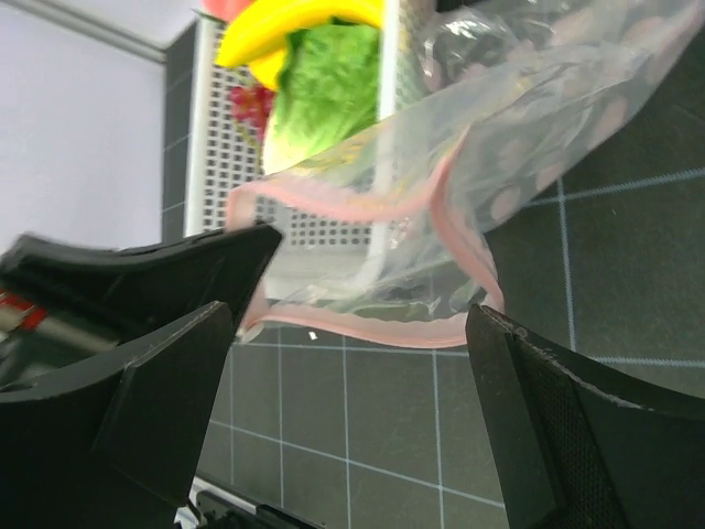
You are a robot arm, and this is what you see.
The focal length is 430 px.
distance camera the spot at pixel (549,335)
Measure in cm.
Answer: 29.5 centimetres
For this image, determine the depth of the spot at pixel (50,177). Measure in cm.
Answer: 67.3 centimetres
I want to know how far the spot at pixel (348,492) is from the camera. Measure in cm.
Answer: 41.3 centimetres
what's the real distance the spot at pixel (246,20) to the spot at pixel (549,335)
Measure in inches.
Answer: 13.1 inches
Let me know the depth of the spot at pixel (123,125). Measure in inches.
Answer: 29.8 inches
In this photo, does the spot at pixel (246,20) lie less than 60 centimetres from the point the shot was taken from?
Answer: Yes
